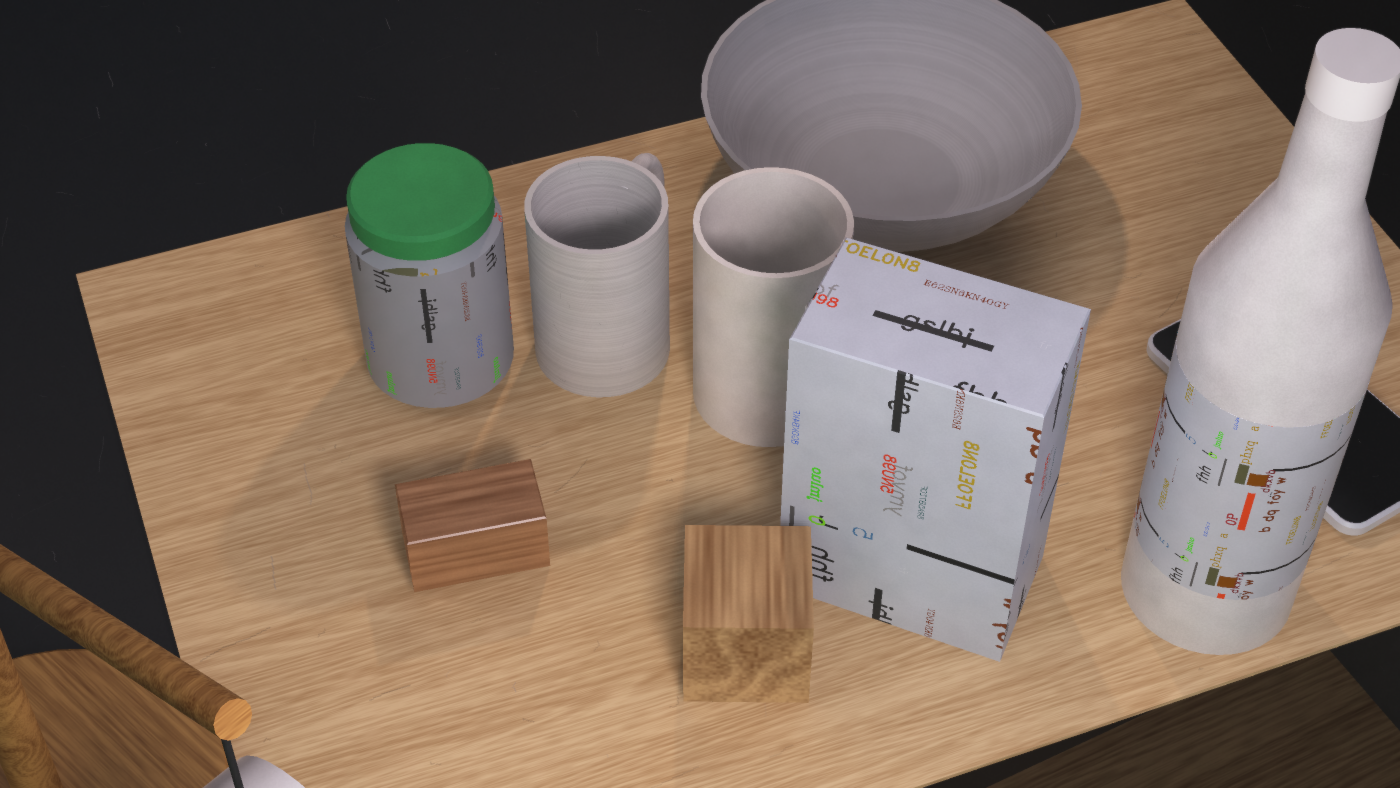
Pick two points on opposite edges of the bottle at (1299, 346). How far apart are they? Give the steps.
Physical size ≈ 7.4 cm
Opposite edges: (1184, 308), (1372, 371)
Size in pixels = √((1372 − 1184)² + (371 − 308)²) = 198 px
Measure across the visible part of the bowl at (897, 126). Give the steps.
Physical size ≈ 18.6 cm
Opposite edges: (709, 126), (1078, 126)
Size in pixels = 1078 − 709 = 369 px
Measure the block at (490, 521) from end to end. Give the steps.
Physical size ≈ 6.2 cm
Opposite edges: (403, 538), (544, 511)
Size in pixels = √((544 − 403)² + (538 − 511)²) = 144 px
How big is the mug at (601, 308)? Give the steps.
Physical size ≈ 11.5 cm
Opposite edges: (593, 156), (606, 396)
Size in pixels = √((606 − 593)² + (396 − 156)²) = 240 px
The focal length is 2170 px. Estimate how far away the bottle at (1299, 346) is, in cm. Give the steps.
Depth = focal length × physical size ÷ size in pixels = 2170 × 7.4 ÷ 198 = 81.1 cm
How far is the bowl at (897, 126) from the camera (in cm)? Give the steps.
Depth = focal length × physical size ÷ size in pixels = 2170 × 18.6 ÷ 369 = 109.4 cm
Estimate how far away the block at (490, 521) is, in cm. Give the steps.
Depth = focal length × physical size ÷ size in pixels = 2170 × 6.2 ÷ 144 = 93.4 cm
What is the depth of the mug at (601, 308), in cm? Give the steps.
Depth = focal length × physical size ÷ size in pixels = 2170 × 11.5 ÷ 240 = 104.0 cm
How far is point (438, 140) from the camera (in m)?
1.176
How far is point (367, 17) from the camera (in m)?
1.247
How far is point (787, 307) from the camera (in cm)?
95.7
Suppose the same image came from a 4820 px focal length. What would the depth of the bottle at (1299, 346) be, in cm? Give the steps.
Depth = focal length × physical size ÷ size in pixels = 4820 × 7.4 ÷ 198 = 180.1 cm
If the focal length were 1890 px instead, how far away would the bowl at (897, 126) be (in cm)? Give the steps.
Depth = focal length × physical size ÷ size in pixels = 1890 × 18.6 ÷ 369 = 95.3 cm
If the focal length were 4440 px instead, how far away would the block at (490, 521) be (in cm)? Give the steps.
Depth = focal length × physical size ÷ size in pixels = 4440 × 6.2 ÷ 144 = 191.2 cm
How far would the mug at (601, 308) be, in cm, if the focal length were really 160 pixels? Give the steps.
Depth = focal length × physical size ÷ size in pixels = 160 × 11.5 ÷ 240 = 7.7 cm
